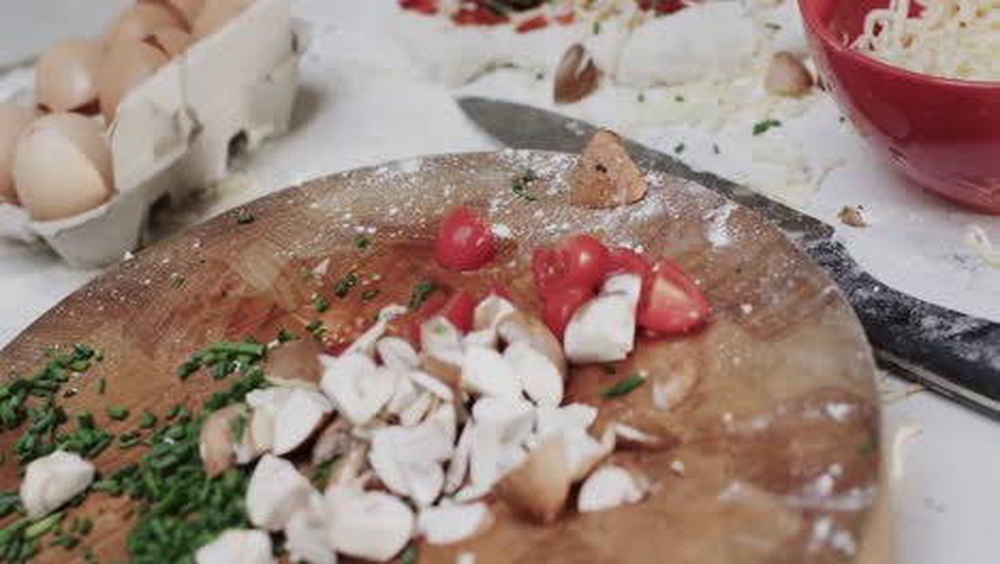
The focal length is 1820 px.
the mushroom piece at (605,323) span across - 0.8 in
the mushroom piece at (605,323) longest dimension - 1.3 in
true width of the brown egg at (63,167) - 1.7 in
